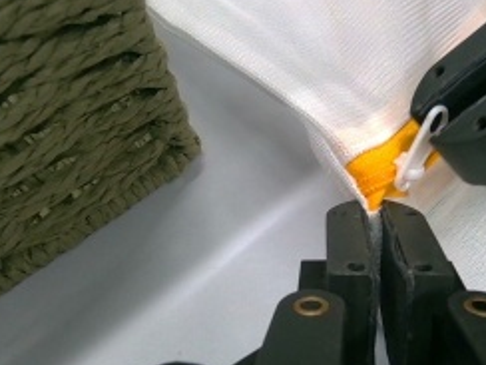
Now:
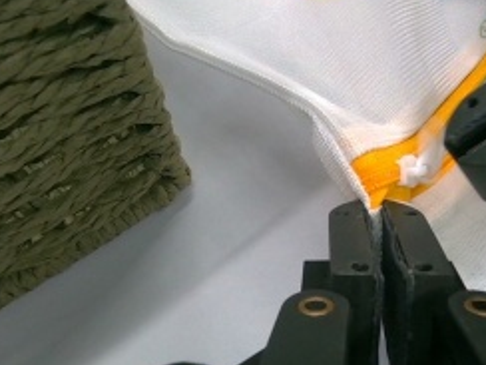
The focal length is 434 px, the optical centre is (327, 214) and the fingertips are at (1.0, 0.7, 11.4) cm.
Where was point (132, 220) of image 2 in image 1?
[142, 192]
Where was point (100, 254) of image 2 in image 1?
[112, 227]
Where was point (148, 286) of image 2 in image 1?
[163, 258]
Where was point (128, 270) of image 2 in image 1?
[141, 244]
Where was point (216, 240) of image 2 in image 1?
[229, 210]
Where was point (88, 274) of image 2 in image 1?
[101, 247]
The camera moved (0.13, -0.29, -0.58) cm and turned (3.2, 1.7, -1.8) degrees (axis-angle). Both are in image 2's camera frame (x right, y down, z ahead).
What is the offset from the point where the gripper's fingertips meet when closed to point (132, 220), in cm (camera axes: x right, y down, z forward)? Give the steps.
Same point in image 1: (142, 192)
Lens distortion: small
Corrected for the turn = (142, 192) rotated by (-3.2, -1.7, 1.8) degrees = (127, 210)
Disparity in y = 210 - 220 = -10 px
Pixels from centre = 210 - 214 = -4 px
Depth = (focal length * move down - pixels from centre * move ahead) / disparity = (434 * (-0.29) - (-4) * (-0.58)) / (-10) = (-125.86 - 2.32) / (-10) = -128.18 / (-10) = 12.8 cm
Right of the camera = (x - centre x) * depth / focal length = (132 - 327) * 12.8 / 434 = -5.8 cm
Down from the camera = (y - centre y) * depth / focal length = (220 - 214) * 12.8 / 434 = 0.2 cm
Offset = (right, down, depth) - fingertips = (-5.8, 0.2, 12.8) - (1.0, 0.7, 11.4) = (-6.8, -0.5, 1.4) cm
Is that point where the fingertips would close? no
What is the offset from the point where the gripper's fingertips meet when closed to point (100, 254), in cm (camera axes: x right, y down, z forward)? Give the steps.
Same point in image 1: (112, 227)
Lens distortion: small
Corrected for the turn = (112, 227) rotated by (-3.2, -1.7, 1.8) degrees = (94, 245)
Disparity in y = 245 - 254 = -9 px, too small to triangulate
Estimated depth ~ 12.2 cm
Right of the camera = (x - centre x) * depth / focal length = (100 - 327) * 12.2 / 434 = -6.4 cm
Down from the camera = (y - centre y) * depth / focal length = (254 - 214) * 12.2 / 434 = 1.1 cm
Offset = (right, down, depth) - fingertips = (-6.4, 1.1, 12.2) - (1.0, 0.7, 11.4) = (-7.4, 0.4, 0.8) cm
Is that point where the fingertips would close? no
